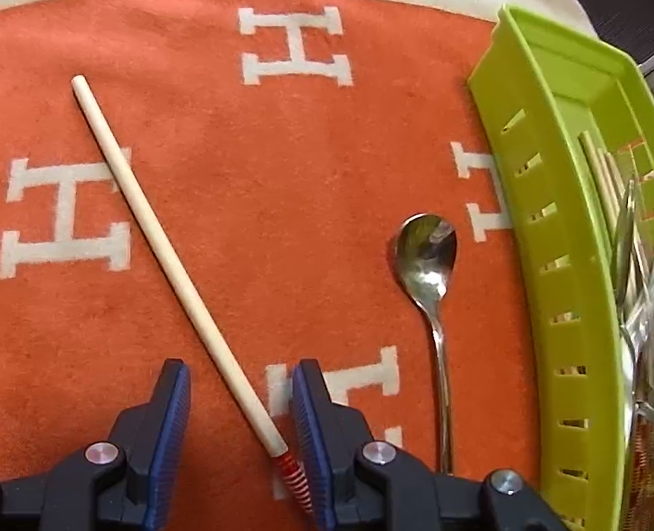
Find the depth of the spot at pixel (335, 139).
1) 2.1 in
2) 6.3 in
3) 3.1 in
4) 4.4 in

2

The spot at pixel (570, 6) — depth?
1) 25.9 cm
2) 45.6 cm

1

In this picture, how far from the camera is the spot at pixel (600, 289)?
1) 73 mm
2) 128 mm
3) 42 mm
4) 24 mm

2

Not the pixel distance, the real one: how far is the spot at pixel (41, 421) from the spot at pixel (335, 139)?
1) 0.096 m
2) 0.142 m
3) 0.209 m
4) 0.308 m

2

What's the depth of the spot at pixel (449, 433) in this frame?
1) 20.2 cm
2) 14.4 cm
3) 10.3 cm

2

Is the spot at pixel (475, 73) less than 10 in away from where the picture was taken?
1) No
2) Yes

2

